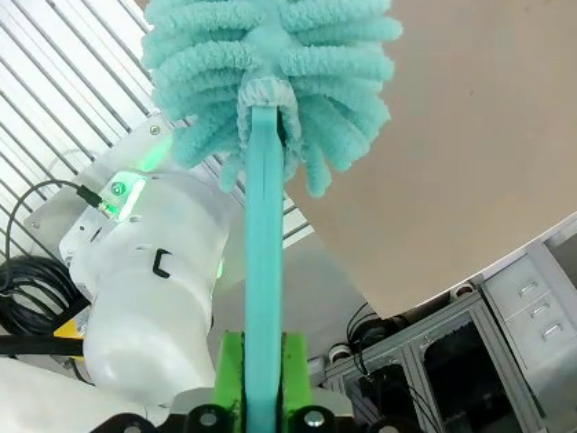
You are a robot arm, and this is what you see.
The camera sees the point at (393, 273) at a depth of 468mm.
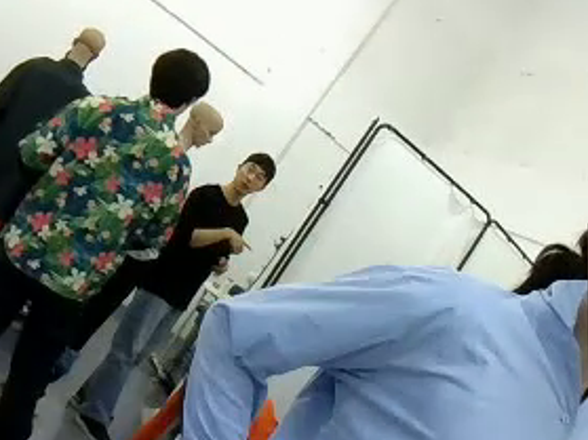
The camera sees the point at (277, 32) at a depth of 6477mm.
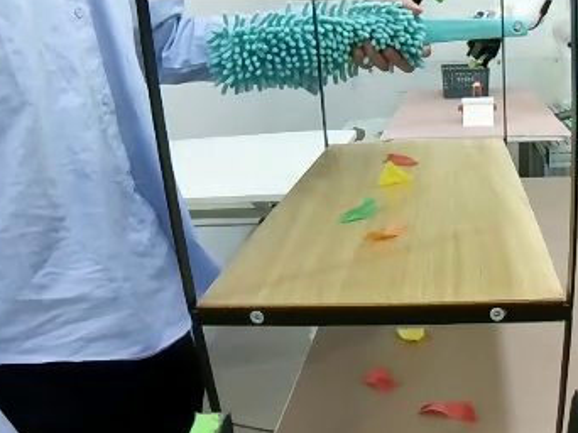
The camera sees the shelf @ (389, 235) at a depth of 390mm.
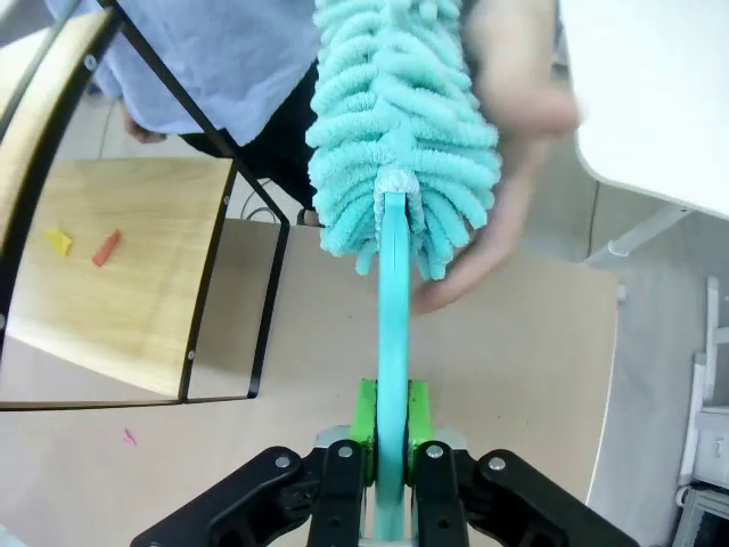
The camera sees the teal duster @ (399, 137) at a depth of 118mm.
